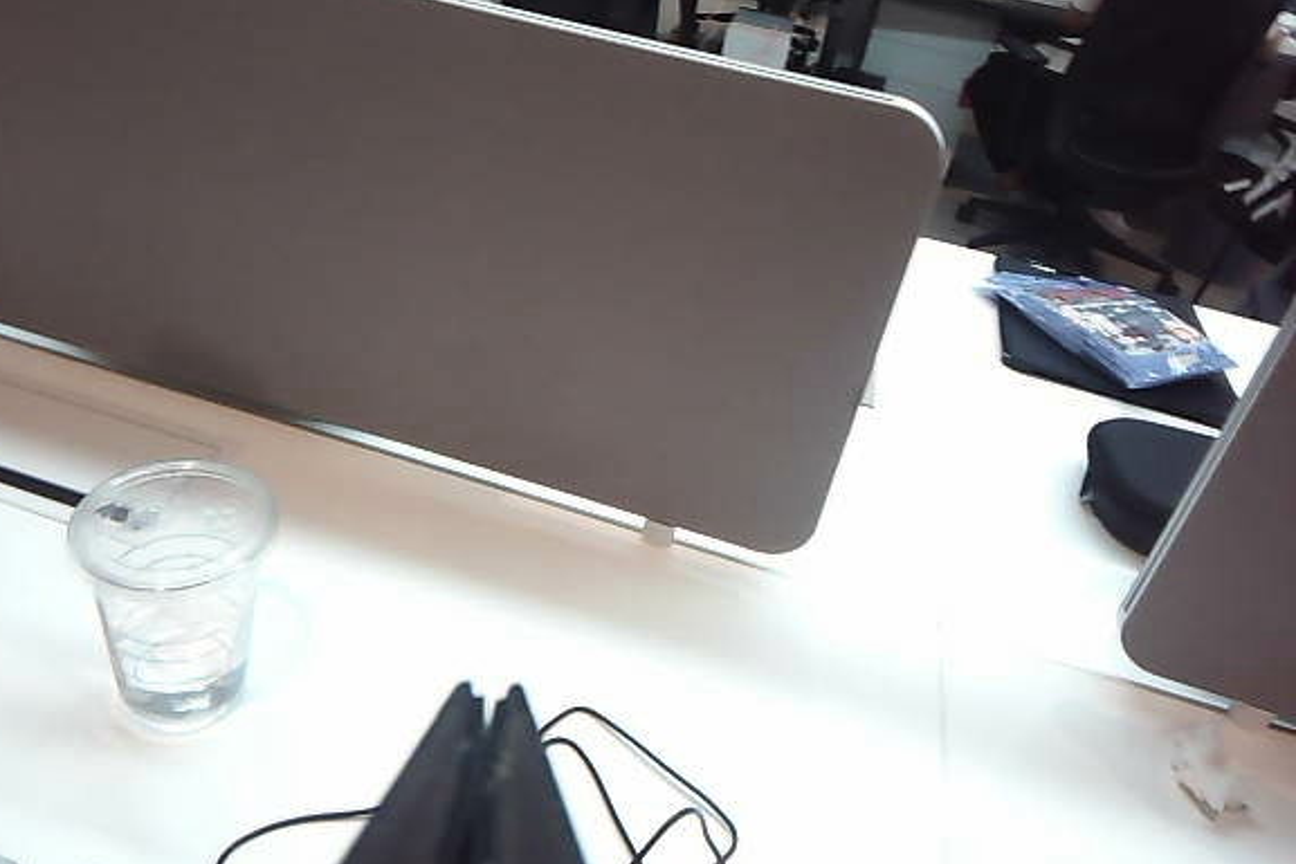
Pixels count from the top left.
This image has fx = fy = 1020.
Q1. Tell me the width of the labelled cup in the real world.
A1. 3.3 inches

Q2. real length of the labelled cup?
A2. It comes to about 5.1 inches.

